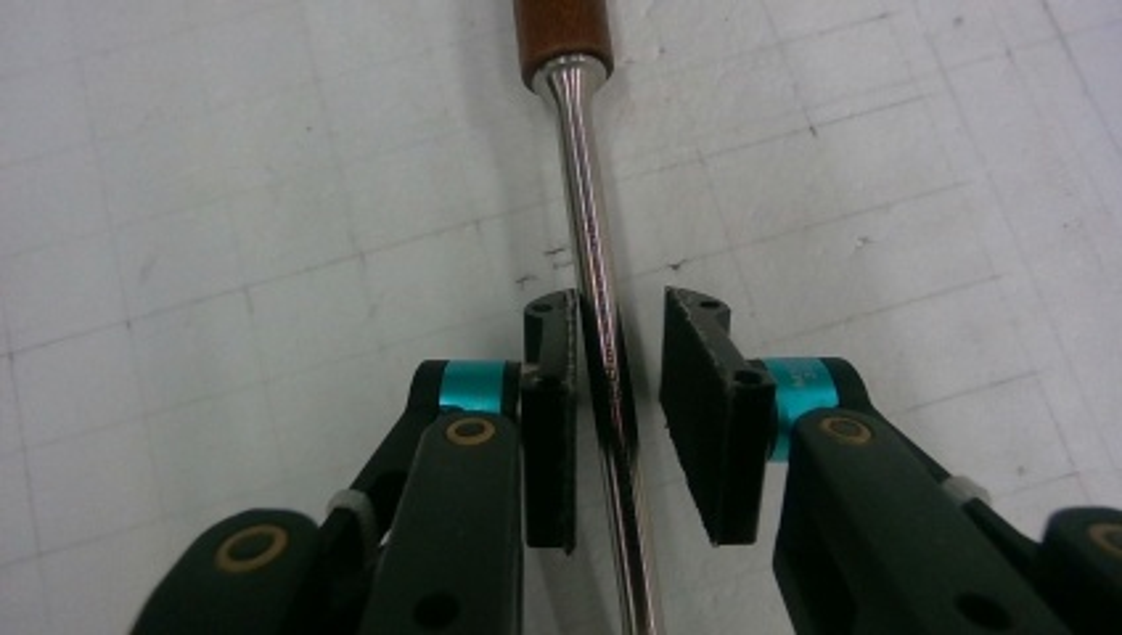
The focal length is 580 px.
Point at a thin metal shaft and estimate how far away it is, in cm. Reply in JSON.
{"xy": [570, 78], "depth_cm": 10.1}
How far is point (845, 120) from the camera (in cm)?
11.7
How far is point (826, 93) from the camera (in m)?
0.118
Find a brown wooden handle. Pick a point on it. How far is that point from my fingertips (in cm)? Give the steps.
Where the fingertips would meet: at (605, 350), depth ≈ 11.2 cm
Brown wooden handle: at (559, 30), depth ≈ 10.0 cm
Forward = object depth − fingertip depth = 10.0 − 11.2 = -1.2 cm
Right of the fingertips ≈ -0.9 cm
Down from the fingertips ≈ -5.6 cm
Distance = √(forward² + right² + down²) = √((-1.2)² + (-0.9)² + (-5.6)²) = 5.8 cm
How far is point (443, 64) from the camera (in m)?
0.120
